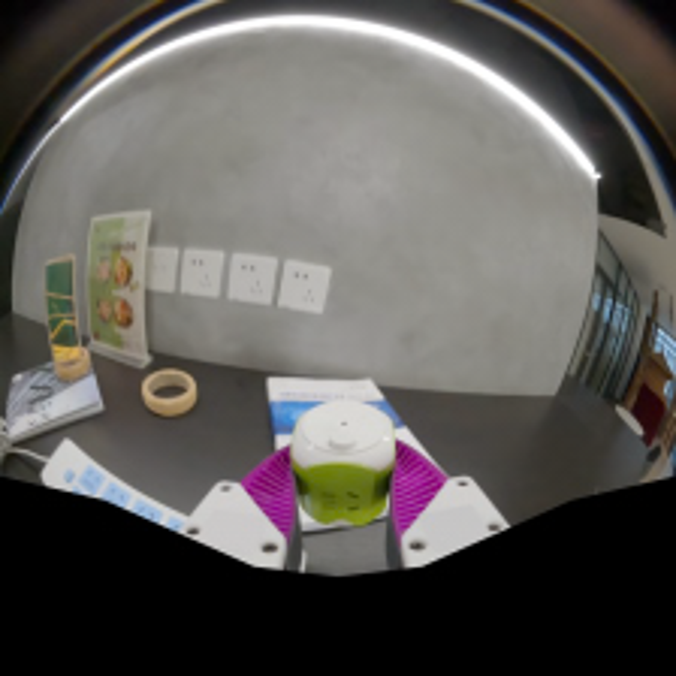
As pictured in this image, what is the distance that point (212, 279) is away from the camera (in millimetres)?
453

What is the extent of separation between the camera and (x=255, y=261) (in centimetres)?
45.3

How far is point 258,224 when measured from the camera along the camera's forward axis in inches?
17.07

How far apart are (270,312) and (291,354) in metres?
0.097

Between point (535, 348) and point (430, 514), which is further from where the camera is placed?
point (535, 348)

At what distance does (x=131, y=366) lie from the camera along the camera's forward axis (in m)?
0.411

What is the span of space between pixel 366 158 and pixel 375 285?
253 millimetres

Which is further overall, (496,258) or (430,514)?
(496,258)

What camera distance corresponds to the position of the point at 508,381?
64.7cm

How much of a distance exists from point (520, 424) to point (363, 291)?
503 mm

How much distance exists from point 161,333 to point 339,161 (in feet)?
1.643

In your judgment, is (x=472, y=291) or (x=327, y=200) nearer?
(x=327, y=200)

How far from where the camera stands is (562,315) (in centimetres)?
60.5

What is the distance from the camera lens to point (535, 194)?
0.464m

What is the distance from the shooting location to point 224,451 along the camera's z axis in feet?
1.025

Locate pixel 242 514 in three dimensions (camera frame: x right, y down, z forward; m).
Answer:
(-0.035, 0.065, 0.076)

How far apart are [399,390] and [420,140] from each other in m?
0.550

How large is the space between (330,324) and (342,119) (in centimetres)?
42.1

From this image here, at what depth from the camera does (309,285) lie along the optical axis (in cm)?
48.3

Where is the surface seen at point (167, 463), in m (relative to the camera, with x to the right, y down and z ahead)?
(-0.220, 0.162, 0.256)

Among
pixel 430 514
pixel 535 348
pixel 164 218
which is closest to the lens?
pixel 430 514

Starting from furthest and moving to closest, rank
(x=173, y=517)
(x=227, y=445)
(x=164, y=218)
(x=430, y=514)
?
(x=164, y=218)
(x=227, y=445)
(x=173, y=517)
(x=430, y=514)

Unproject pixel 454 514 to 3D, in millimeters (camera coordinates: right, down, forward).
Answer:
(41, 63, 71)
